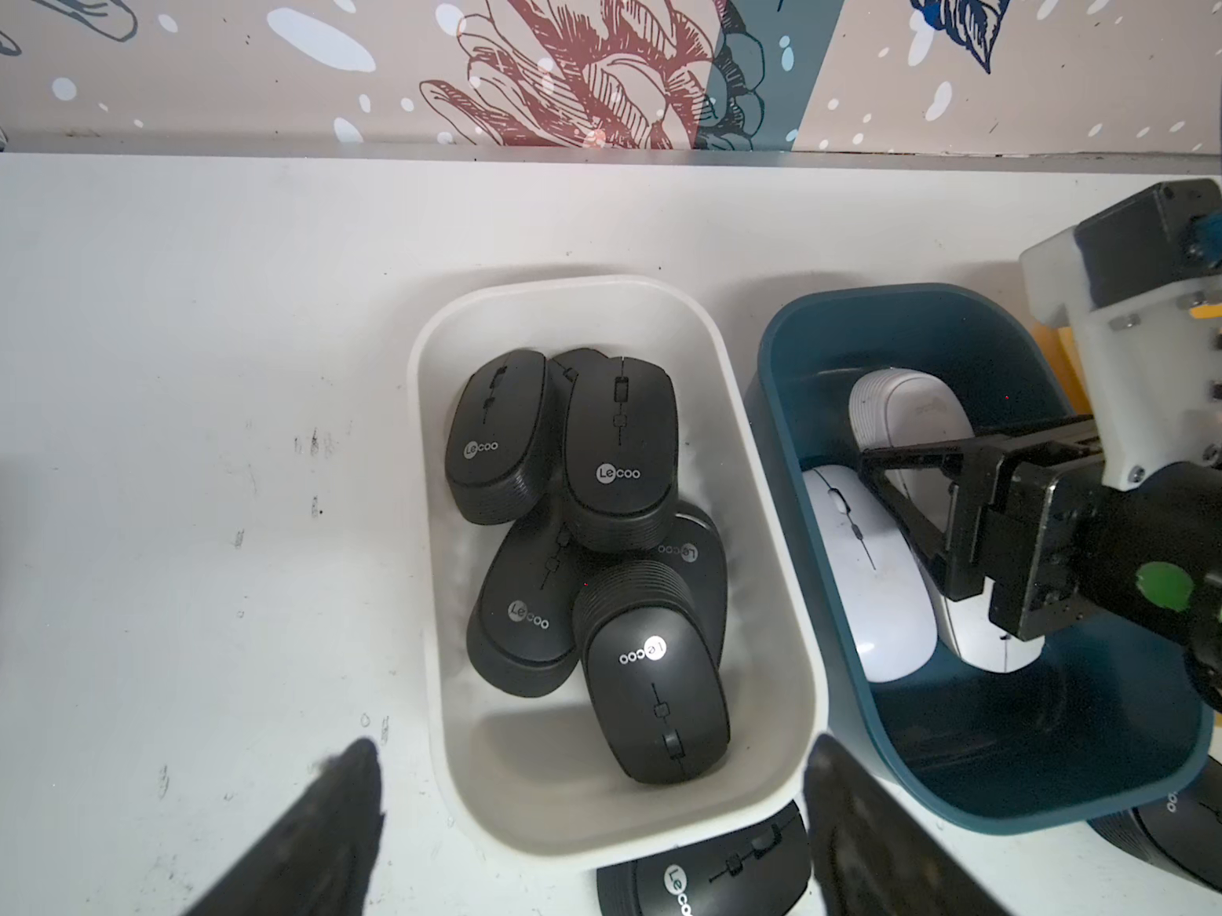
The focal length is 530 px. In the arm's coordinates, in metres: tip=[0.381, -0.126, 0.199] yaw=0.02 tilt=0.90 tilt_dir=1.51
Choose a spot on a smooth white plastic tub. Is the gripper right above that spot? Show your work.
Smooth white plastic tub: at (539, 793)
Where the gripper would land: (553, 733)
Offset right in the image ≈ -0.005 m
Offset up in the image ≈ -0.023 m
Image right, in the arm's axes = (cos(yaw), sin(yaw)) = (cos(0.02), sin(0.02)) = (1.000, 0.020)
Image up, in the arm's axes = (-sin(yaw), cos(yaw)) = (-0.020, 1.000)
Move = offset right × image right + offset up × image up = -0.005 × (1.000, 0.020) + (-0.023) × (-0.020, 1.000) = (-0.005, -0.023) m
Goal = tip + move = (0.381, -0.126) + (-0.005, -0.023) = (0.376, -0.149) m
Length of the move = √((-0.005)² + (-0.023)²) = 0.024 m
Lined up (within 0.02 m)? 0.024 ≥ 0.02, so no
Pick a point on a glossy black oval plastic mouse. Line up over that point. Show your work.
Glossy black oval plastic mouse: at (508, 420)
Where the gripper would land: (553, 733)
Offset right in the image ≈ -0.028 m
Offset up in the image ≈ 0.140 m
Image right, in the arm's axes = (cos(yaw), sin(yaw)) = (cos(0.02), sin(0.02)) = (1.000, 0.020)
Image up, in the arm's axes = (-sin(yaw), cos(yaw)) = (-0.020, 1.000)
Move = offset right × image right + offset up × image up = -0.028 × (1.000, 0.020) + 0.140 × (-0.020, 1.000) = (-0.031, 0.139) m
Goal = tip + move = (0.381, -0.126) + (-0.031, 0.139) = (0.350, 0.013) m
Length of the move = √((-0.031)² + 0.139²) = 0.142 m
Lined up before the move (within 0.02 m)? 0.142 ≥ 0.02, so no
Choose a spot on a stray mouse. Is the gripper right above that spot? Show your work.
Stray mouse: at (879, 583)
Where the gripper would land: (553, 733)
Offset right in the image ≈ 0.168 m
Offset up in the image ≈ 0.067 m
Image right, in the arm's axes = (cos(yaw), sin(yaw)) = (cos(0.02), sin(0.02)) = (1.000, 0.020)
Image up, in the arm's axes = (-sin(yaw), cos(yaw)) = (-0.020, 1.000)
Move = offset right × image right + offset up × image up = 0.168 × (1.000, 0.020) + 0.067 × (-0.020, 1.000) = (0.167, 0.070) m
Goal = tip + move = (0.381, -0.126) + (0.167, 0.070) = (0.548, -0.056) m
Length of the move = √(0.167² + 0.070²) = 0.181 m
Lined up (within 0.02 m)? 0.181 ≥ 0.02, so no
